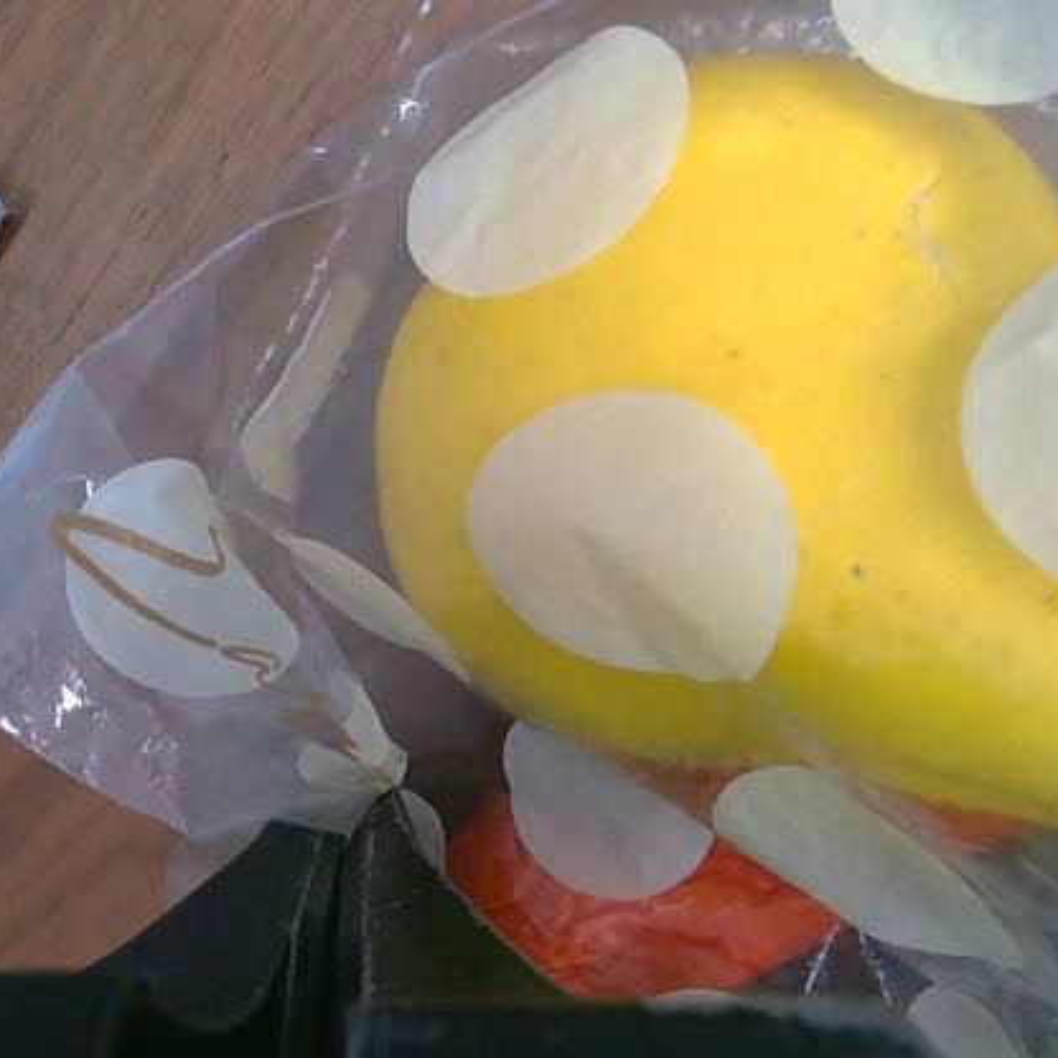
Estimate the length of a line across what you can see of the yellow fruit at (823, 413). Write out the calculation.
True size ~ 6.2 cm
Edge pixels: (768, 758), (878, 77)
Apparent size = sqrt((878 - 768)**2 + (758 - 77)**2) = 690 px
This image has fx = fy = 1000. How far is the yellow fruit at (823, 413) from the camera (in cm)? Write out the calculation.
Distance from the camera = focal length * true size / apparent size = 1000 * 6.2 / 690 = 9.0 cm
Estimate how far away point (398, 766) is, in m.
0.13
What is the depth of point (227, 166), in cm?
13.2
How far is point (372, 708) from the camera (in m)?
0.13
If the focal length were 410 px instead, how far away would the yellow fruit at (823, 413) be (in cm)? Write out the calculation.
Distance from the camera = focal length * true size / apparent size = 410 * 6.2 / 690 = 3.7 cm
